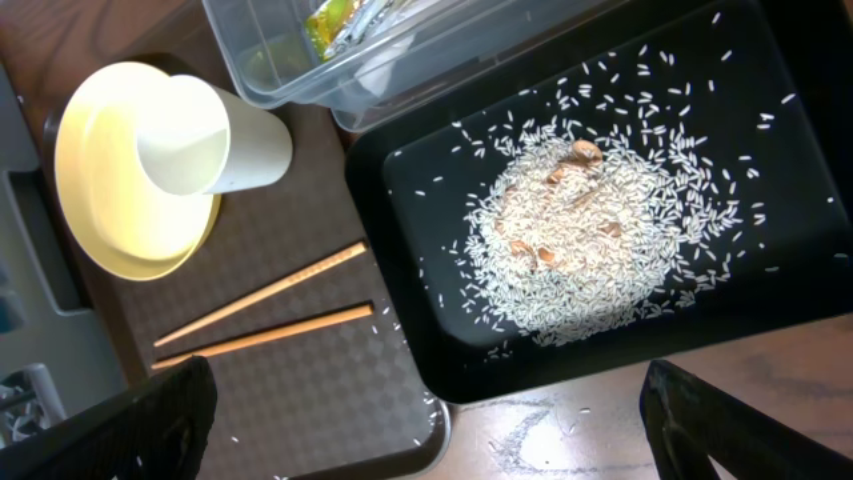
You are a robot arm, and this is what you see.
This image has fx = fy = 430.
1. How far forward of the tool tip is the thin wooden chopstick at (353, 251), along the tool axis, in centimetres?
around 22.3 cm
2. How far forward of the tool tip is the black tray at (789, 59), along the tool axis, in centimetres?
around 18.5 cm
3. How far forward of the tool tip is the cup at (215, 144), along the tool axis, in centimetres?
around 22.5 cm
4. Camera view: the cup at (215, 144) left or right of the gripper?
left
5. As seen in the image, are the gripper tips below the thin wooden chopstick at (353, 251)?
yes
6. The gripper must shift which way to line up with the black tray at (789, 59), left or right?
right
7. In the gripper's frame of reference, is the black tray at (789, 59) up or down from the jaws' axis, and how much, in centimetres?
6.2 cm up
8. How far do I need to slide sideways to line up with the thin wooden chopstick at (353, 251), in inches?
2.1 in left
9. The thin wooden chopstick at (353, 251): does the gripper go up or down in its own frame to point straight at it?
down
